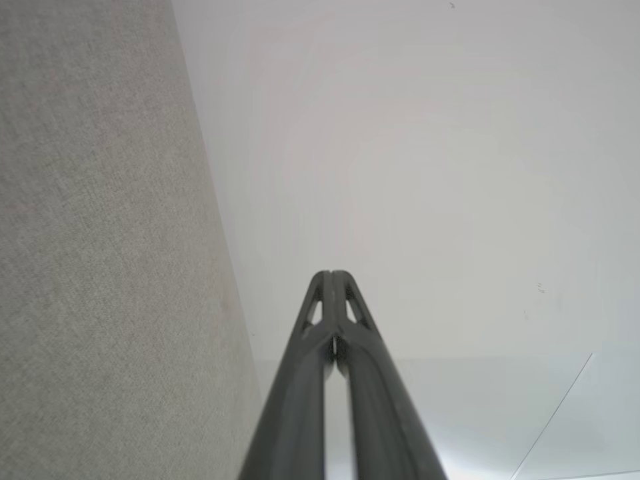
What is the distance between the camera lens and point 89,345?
0.620 ft

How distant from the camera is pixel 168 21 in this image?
0.950 feet

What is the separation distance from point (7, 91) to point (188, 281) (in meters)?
0.196

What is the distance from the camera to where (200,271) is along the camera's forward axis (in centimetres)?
33.6

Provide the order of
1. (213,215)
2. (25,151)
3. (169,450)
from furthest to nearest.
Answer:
(213,215)
(169,450)
(25,151)

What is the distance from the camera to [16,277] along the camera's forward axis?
0.486 feet

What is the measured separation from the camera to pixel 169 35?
0.285 meters

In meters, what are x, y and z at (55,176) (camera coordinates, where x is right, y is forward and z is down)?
(-0.134, 0.167, -0.032)

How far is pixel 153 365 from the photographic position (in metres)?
0.250

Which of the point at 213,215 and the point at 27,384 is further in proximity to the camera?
the point at 213,215

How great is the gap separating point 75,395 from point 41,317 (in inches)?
1.99

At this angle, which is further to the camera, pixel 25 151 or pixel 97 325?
pixel 97 325

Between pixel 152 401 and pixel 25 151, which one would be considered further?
pixel 152 401

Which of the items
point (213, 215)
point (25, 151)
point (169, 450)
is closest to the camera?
point (25, 151)

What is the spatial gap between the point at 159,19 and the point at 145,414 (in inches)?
12.31

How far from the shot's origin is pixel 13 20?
14.2 centimetres

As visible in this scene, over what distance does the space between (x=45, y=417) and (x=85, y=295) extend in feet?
0.202

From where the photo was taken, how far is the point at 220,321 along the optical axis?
39.1 centimetres

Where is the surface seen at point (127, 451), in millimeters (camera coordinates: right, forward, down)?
(-129, 223, 142)

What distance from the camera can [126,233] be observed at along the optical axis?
0.220 meters

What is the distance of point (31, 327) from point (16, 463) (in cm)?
6.2

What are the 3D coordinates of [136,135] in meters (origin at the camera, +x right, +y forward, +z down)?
(-0.130, 0.233, -0.075)

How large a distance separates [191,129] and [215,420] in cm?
31.1
